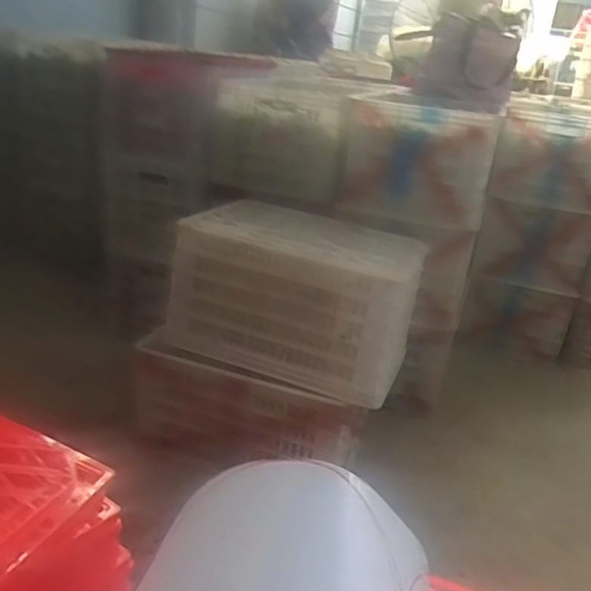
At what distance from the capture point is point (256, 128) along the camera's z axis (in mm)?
1901

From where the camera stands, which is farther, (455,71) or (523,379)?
(523,379)

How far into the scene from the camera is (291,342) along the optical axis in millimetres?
1399

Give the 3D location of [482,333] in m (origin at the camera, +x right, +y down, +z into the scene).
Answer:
(0.798, 0.162, 2.567)

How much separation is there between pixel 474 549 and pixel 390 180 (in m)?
1.059

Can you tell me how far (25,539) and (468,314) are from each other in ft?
7.260

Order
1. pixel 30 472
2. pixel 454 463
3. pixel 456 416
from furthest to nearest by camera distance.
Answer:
1. pixel 456 416
2. pixel 454 463
3. pixel 30 472

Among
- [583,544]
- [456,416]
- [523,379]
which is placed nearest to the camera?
[583,544]

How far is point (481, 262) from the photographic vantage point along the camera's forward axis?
244.9cm

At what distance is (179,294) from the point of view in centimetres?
147.5

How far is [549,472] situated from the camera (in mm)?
1860

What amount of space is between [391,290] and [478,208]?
0.730m

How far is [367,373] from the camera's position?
1318 millimetres

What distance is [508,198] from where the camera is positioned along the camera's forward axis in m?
2.326

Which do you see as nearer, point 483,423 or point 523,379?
point 483,423

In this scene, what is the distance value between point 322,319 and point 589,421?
1.331m

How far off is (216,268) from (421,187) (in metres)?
0.710

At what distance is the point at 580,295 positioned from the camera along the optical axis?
8.012 feet

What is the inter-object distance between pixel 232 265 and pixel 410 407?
0.842m

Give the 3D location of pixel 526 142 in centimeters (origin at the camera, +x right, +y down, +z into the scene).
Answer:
(83.9, -55.6, 218.3)

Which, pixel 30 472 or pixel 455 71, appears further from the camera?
pixel 455 71

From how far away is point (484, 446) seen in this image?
6.245 feet

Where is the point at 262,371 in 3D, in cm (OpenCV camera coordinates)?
(-8.0, 18.2, 144.0)
